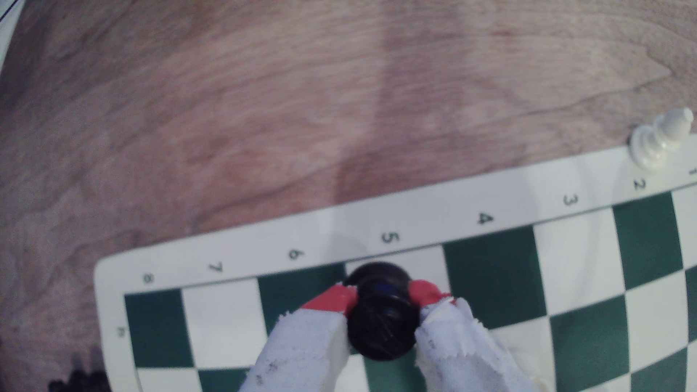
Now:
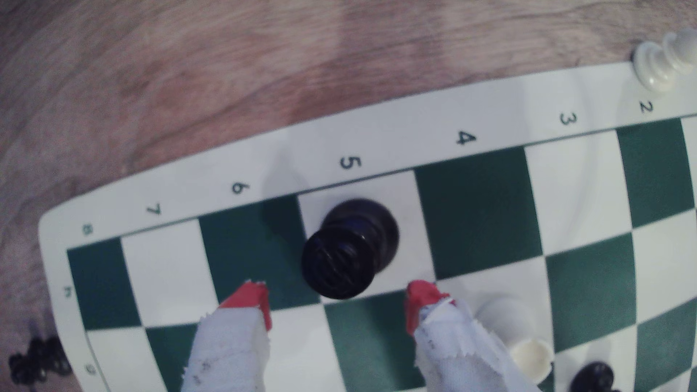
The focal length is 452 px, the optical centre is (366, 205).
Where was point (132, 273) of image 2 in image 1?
[189, 320]
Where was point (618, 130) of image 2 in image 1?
[613, 207]
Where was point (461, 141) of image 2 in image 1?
[481, 221]
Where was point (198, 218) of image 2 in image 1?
[257, 277]
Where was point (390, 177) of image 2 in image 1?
[422, 250]
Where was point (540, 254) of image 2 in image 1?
[545, 314]
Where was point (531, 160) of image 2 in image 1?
[538, 236]
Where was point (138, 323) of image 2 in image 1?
[191, 365]
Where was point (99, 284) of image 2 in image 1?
[155, 326]
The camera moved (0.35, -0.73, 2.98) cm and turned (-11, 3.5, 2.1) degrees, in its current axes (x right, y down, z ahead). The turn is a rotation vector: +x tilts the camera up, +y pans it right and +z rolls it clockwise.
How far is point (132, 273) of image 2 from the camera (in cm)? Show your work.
Same point in image 1: (189, 320)
Lens distortion: too large to triangulate
Depth by eye ≈ 15.1 cm
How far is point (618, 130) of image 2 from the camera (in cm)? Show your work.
Same point in image 1: (613, 207)
Lens distortion: too large to triangulate
Depth by eye ≈ 13.4 cm
